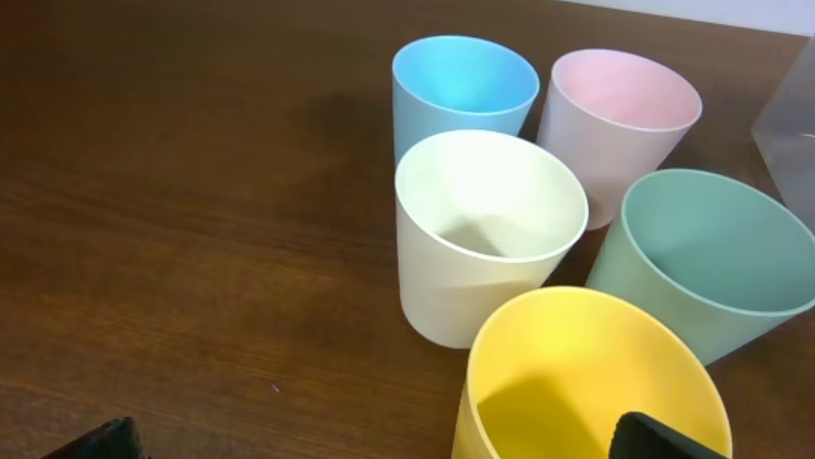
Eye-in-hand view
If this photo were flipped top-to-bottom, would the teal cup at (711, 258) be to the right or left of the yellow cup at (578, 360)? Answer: Right.
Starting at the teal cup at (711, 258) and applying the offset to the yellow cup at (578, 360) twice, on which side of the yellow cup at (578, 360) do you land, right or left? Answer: Left.
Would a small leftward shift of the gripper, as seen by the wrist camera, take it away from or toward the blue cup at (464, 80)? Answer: Away from.
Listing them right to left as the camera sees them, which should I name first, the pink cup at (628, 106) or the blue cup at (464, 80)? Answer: The pink cup.
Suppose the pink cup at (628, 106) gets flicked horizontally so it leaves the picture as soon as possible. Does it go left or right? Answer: Right.
